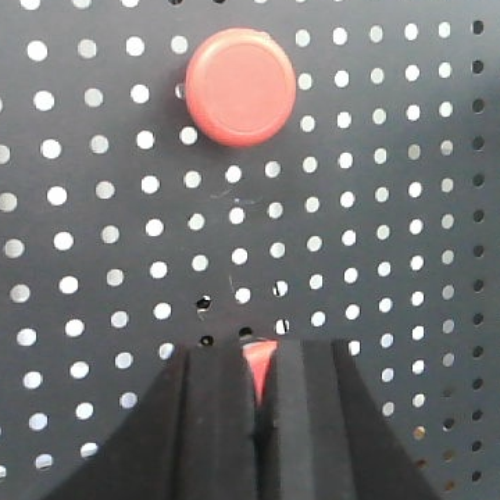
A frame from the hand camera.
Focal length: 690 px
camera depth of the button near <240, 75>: 9.1 inches
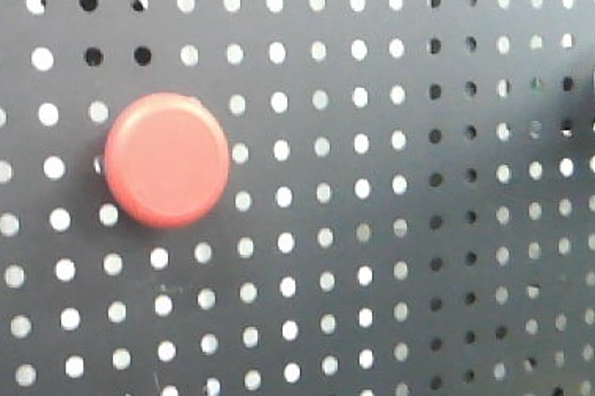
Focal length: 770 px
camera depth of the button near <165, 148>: 9.1 inches
